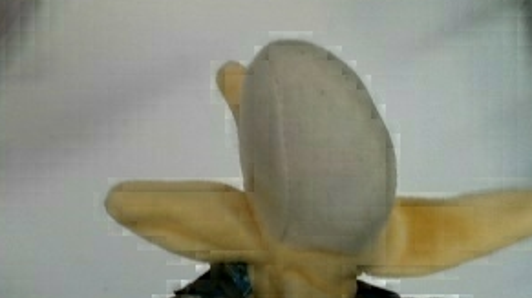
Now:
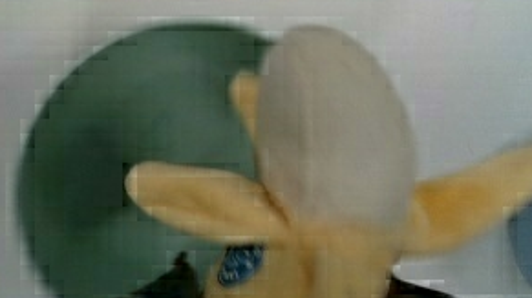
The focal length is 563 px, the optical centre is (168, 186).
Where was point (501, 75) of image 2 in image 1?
out of view
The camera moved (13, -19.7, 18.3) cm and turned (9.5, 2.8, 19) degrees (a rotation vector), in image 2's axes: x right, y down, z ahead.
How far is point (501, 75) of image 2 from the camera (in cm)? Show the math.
Same point in image 1: out of view, so can't triangulate
Estimated depth ~ 27.2 cm
